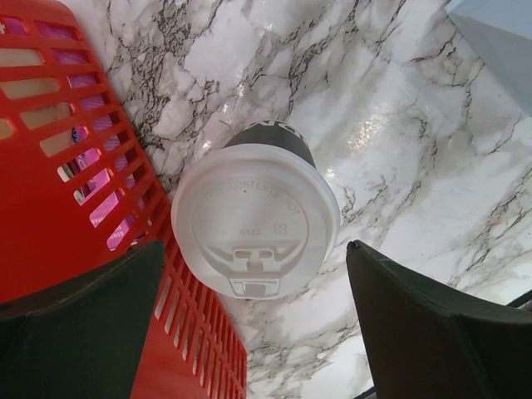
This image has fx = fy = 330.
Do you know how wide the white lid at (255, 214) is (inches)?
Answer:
3.1 in
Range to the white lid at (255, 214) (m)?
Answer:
0.151 m
